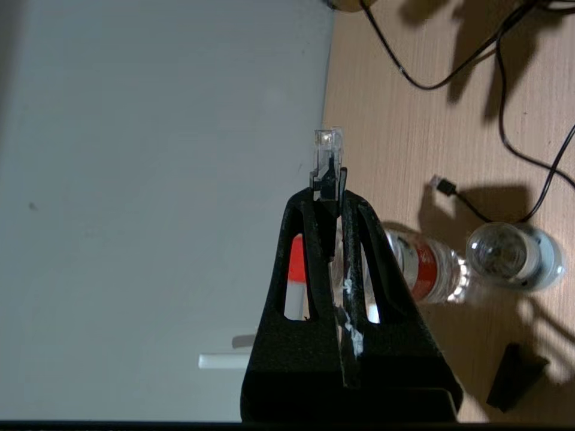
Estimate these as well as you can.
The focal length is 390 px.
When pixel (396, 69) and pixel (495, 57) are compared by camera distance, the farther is pixel (396, 69).
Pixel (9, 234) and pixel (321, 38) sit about 48.7 cm from each other.
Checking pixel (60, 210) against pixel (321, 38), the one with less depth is pixel (60, 210).
